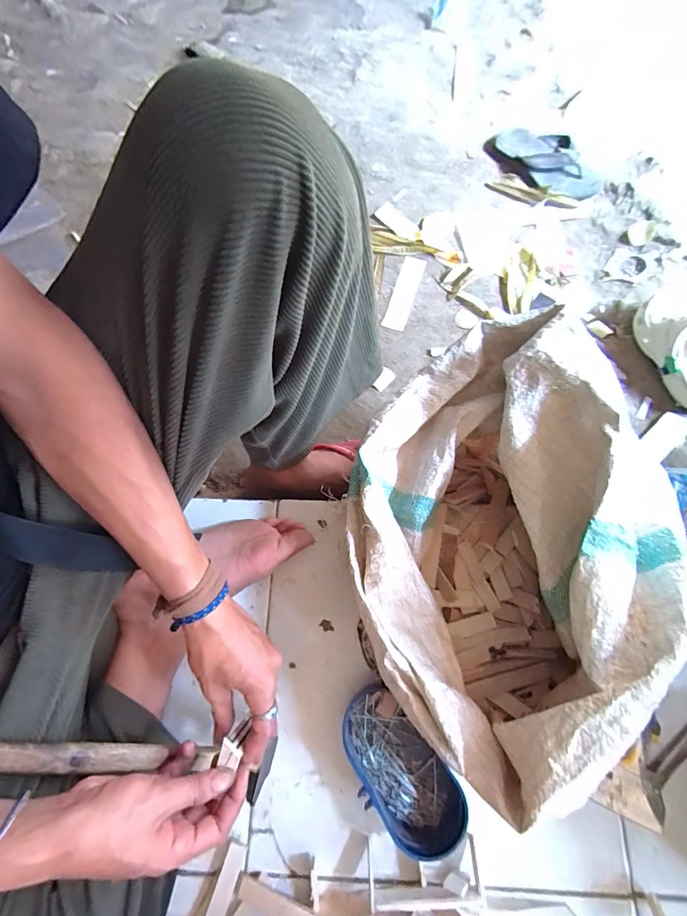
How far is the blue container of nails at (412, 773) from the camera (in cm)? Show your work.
Opposite edges: (353, 696), (453, 852)
Real span ~ 19.8 cm
Span in the image = sqrt((453 - 353)**2 + (852 - 696)**2) = 185 px
Focal length ~ 400 px
Depth = focal length * real span / span in the image = 400 * 19.8 / 185 = 42.8 cm
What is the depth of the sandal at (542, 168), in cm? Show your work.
Opposite edges: (514, 127), (590, 198)
Real span ~ 23.4 cm
Span in the image = sqrt((590 - 514)**2 + (198 - 127)**2) = 104 px
Depth = focal length * real span / span in the image = 400 * 23.4 / 104 = 90.0 cm
